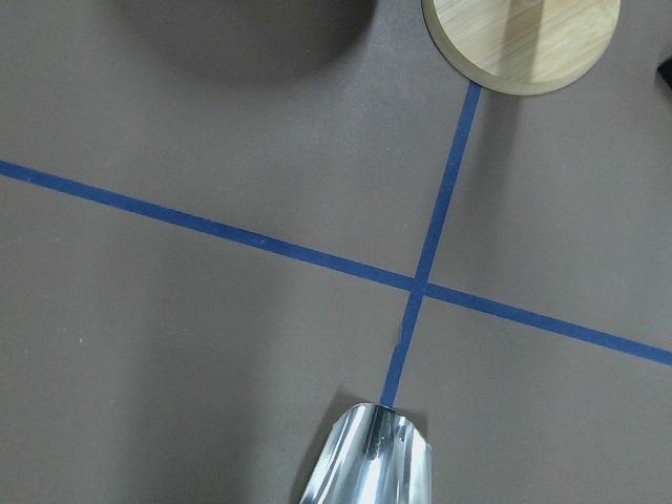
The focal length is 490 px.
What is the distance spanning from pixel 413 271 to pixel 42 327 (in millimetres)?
265

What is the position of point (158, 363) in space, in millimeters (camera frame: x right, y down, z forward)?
(-126, 80, 342)

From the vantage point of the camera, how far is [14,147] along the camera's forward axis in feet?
1.12

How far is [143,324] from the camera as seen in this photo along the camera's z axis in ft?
1.12

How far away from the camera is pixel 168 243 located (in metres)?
0.35

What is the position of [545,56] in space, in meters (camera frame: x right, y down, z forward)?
(0.153, -0.143, 0.357)

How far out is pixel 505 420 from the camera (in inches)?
13.99

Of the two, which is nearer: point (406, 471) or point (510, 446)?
point (406, 471)

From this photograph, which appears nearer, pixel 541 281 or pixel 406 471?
pixel 406 471

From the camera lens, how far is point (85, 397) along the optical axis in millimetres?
338

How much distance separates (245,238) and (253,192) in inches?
1.34

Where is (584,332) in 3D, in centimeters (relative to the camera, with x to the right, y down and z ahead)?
(18.4, 6.1, 36.1)

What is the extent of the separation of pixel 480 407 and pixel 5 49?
1.405 feet

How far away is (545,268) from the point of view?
0.36m

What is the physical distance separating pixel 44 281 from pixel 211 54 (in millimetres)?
201

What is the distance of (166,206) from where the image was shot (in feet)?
1.14

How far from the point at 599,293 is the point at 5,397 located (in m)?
0.43

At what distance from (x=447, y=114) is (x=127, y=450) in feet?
1.09

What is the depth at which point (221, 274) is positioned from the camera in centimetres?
34.7

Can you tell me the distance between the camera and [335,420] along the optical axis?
0.35 m
